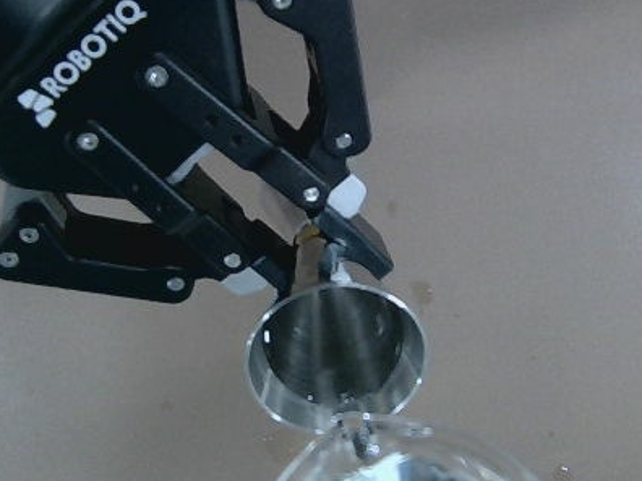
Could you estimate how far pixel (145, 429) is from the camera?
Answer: The depth is 0.434 m.
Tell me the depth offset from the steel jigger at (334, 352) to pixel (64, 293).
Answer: Pixel (64, 293) is 0.201 m farther back.
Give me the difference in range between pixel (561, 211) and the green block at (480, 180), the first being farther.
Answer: No green block in view, so I can't say.
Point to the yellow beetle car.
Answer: I can't see the yellow beetle car here.
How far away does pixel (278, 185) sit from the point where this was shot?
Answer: 0.213 m.
